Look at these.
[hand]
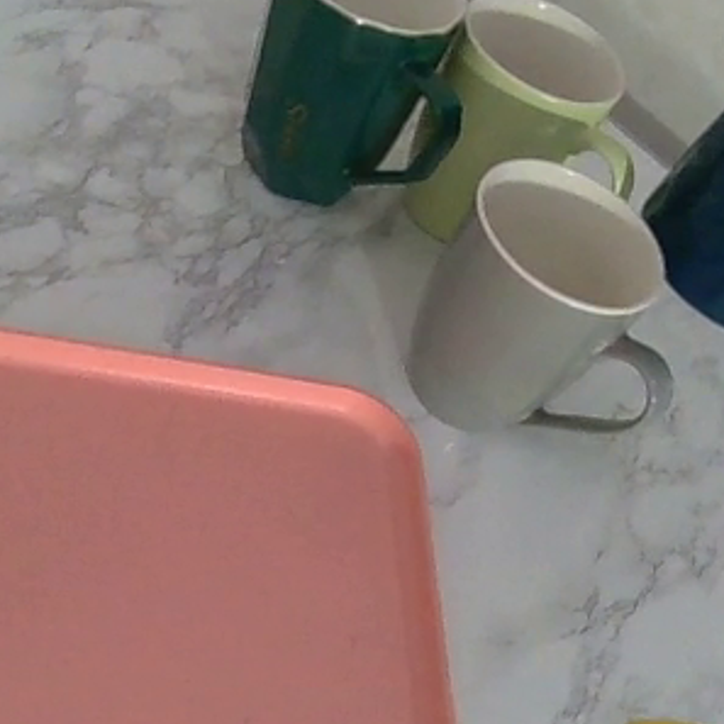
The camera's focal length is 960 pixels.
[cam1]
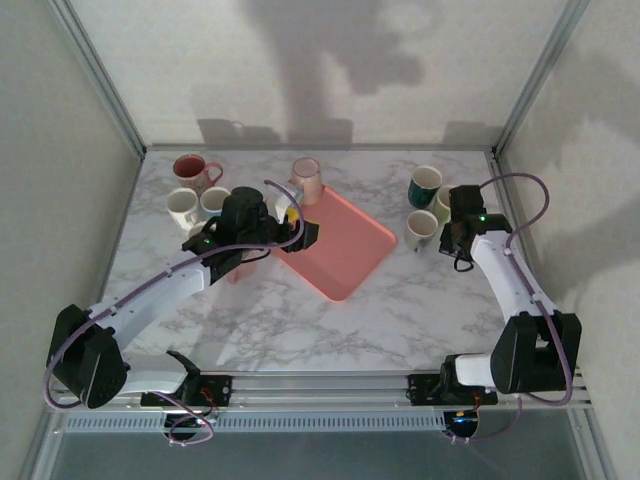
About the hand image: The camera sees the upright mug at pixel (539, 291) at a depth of 34.7 centimeters.
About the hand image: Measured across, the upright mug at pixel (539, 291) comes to 9.3 centimeters.
